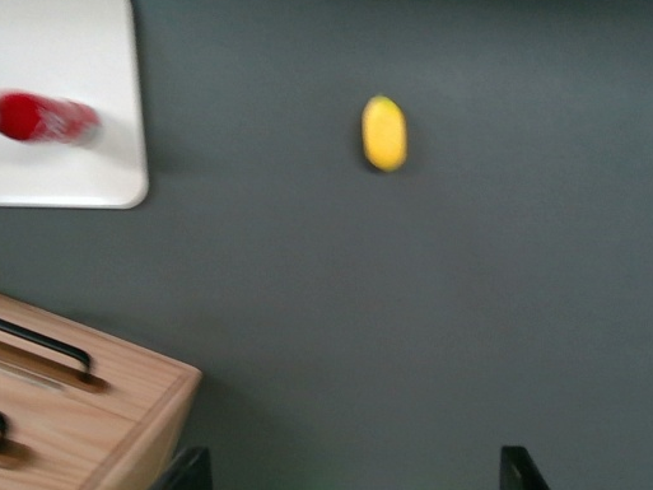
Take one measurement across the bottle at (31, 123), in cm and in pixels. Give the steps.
Actual span ≈ 4.8 cm
Edge pixels: (28, 142), (37, 96)
Apparent span = √((37 - 28)² + (142 - 96)²) = 47 px
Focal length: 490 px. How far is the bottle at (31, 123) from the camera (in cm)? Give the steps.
Distance from the camera = focal length · actual span / apparent span = 490 · 4.8 / 47 = 50.0 cm
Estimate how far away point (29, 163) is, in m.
0.605
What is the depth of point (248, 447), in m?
0.719
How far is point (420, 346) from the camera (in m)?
0.697
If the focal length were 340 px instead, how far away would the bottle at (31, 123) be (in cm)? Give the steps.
Distance from the camera = focal length · actual span / apparent span = 340 · 4.8 / 47 = 34.7 cm
